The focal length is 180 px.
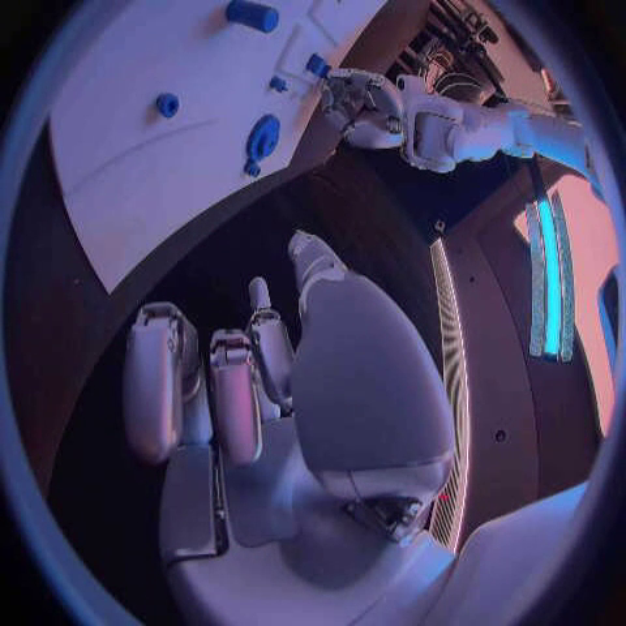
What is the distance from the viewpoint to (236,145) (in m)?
0.18

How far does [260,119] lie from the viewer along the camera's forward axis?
0.17 metres

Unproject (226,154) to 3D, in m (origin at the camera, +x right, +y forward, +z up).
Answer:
(-0.104, 0.173, 0.160)

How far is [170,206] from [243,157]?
4.74 inches

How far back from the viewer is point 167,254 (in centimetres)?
19.8

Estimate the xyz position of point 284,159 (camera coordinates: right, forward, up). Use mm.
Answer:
(-52, 327, 267)

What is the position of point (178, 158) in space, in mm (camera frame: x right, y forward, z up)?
(-125, 115, 118)

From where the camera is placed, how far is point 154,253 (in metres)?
0.17

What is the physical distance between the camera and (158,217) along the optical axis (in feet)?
0.45

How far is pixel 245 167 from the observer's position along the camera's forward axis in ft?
0.74

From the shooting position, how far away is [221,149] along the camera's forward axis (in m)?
0.16

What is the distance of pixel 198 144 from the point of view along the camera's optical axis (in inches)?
4.97

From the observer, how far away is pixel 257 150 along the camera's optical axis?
20.7 centimetres
